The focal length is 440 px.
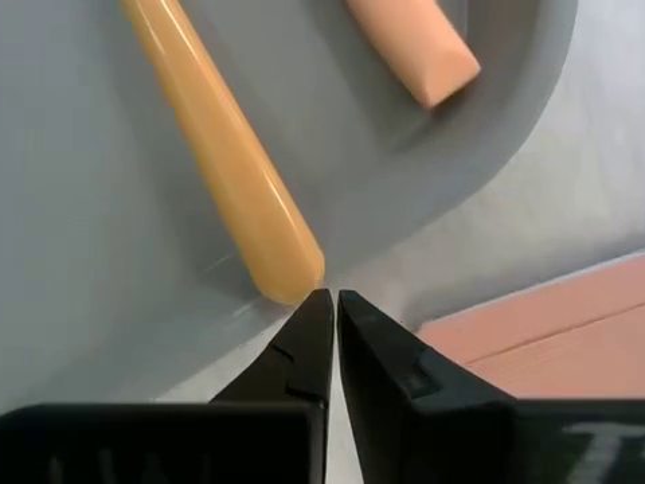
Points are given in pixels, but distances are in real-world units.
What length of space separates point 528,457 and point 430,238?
0.11 metres

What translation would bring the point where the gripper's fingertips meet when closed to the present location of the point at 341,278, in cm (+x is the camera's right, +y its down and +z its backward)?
(0.1, -0.6, -3.3)

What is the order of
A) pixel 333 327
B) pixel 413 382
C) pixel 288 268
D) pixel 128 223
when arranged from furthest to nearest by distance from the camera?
pixel 128 223
pixel 288 268
pixel 333 327
pixel 413 382

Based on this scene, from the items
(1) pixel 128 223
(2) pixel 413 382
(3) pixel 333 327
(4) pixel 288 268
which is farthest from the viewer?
(1) pixel 128 223

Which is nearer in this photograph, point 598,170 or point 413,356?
point 413,356

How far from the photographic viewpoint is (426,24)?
121mm

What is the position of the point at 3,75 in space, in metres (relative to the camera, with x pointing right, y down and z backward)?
(-0.104, -0.054, -0.136)

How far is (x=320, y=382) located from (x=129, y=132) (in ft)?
0.37

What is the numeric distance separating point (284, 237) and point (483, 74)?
0.261ft

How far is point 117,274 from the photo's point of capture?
14.6 cm

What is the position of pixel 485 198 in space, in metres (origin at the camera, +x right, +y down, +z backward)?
(0.053, -0.014, -0.143)

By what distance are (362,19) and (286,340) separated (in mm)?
99

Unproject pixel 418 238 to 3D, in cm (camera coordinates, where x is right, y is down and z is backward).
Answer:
(3.1, -0.1, -14.3)

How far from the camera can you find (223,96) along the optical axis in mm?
119

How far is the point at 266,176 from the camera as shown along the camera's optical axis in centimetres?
11.9

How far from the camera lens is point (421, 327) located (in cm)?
14.7

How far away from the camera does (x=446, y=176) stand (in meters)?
0.14

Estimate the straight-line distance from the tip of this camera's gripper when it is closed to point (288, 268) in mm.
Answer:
20

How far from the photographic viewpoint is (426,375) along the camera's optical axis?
0.211 ft

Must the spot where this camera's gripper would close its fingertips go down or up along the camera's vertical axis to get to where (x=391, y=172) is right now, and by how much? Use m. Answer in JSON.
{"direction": "up", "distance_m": 0.040}

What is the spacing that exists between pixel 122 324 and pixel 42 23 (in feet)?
0.33

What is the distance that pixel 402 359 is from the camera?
70 millimetres

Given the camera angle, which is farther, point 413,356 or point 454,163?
point 454,163

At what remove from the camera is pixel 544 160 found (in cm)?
14.3

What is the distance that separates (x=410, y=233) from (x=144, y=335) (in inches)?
3.77

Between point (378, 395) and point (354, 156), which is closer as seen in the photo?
point (378, 395)

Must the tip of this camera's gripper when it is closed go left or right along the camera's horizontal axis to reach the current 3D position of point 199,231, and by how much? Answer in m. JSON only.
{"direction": "left", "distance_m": 0.046}
